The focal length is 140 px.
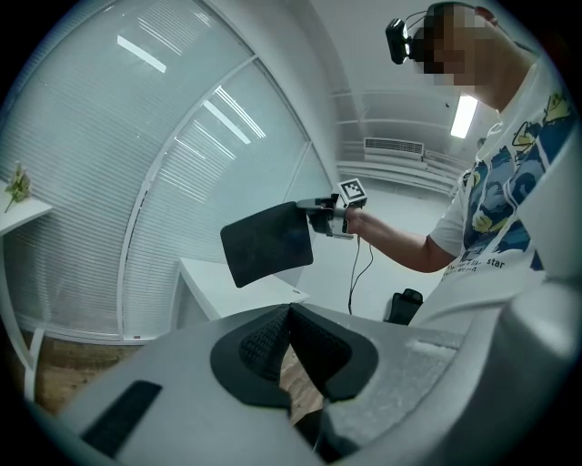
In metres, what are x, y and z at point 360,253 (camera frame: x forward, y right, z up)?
(2.208, 1.179, -0.359)

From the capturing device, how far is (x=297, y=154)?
4.975 feet

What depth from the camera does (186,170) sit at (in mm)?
678

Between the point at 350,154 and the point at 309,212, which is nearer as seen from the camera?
the point at 309,212

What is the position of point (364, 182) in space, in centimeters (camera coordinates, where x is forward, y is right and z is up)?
(257.9, 150.2, 104.8)

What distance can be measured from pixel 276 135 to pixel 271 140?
104mm

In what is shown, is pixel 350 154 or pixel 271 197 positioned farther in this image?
pixel 350 154

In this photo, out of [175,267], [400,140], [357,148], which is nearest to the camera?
[175,267]

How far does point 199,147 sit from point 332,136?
2250mm

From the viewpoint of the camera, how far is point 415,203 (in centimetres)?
206.8

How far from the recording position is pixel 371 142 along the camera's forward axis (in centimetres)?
189.2

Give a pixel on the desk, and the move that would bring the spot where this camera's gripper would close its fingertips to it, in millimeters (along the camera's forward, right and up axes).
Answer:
[218,282], offset (597, -428, -233)

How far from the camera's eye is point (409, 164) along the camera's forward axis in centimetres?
177.4

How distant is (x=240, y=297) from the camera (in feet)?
2.16

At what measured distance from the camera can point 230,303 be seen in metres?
0.56

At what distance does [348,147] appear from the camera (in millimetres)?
2548

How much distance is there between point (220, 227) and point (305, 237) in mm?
818

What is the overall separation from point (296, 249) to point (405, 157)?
2.70 m
